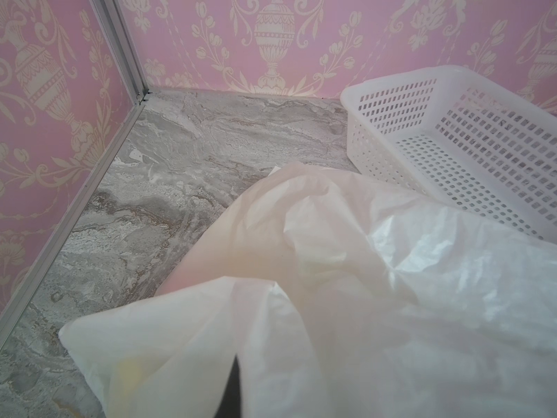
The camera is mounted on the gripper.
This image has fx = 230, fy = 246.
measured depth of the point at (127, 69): 20 in
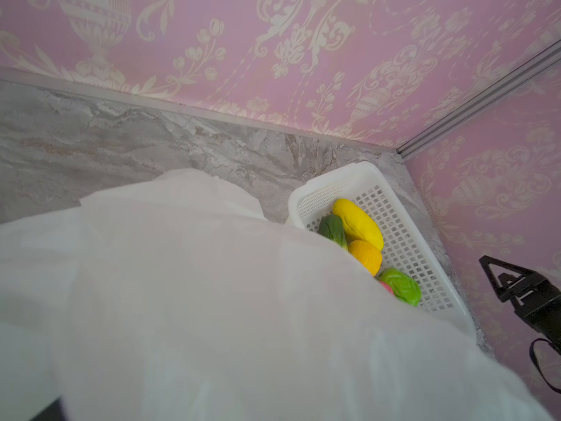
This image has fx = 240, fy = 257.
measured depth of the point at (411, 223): 19 in
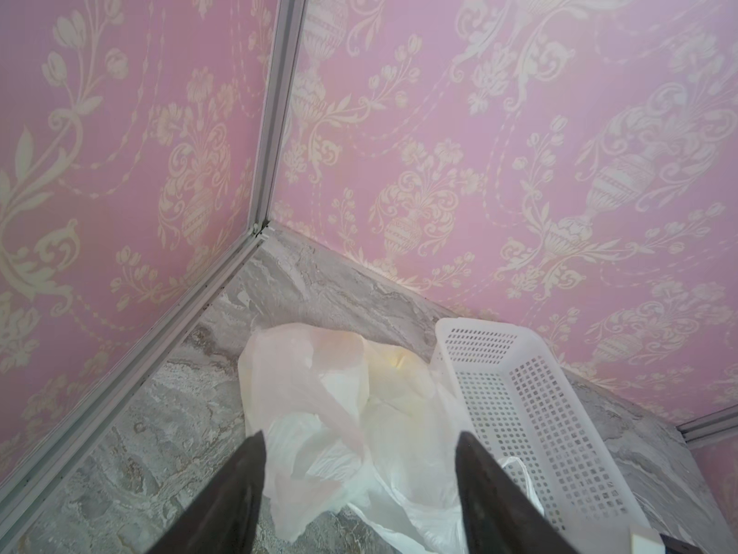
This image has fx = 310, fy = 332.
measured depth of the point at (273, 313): 23 in
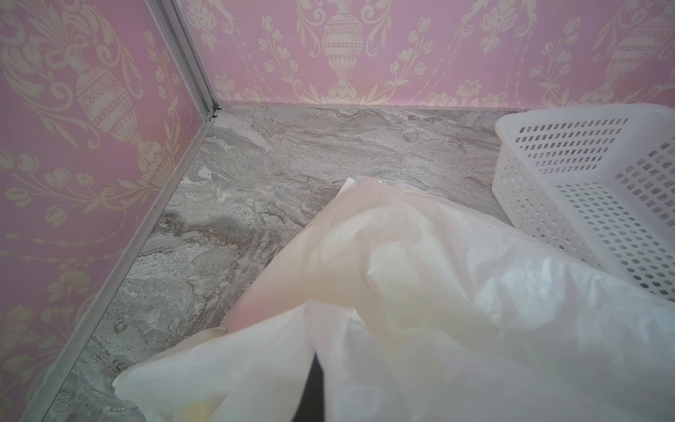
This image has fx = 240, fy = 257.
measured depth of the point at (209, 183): 16 in
